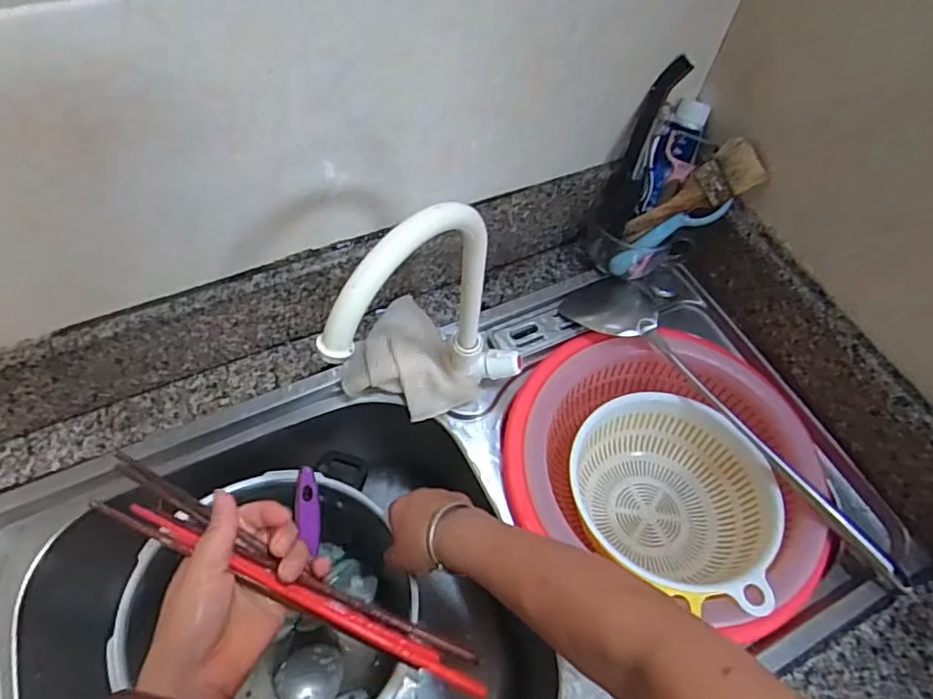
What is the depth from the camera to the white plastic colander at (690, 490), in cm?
61.2
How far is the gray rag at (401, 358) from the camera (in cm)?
61.4
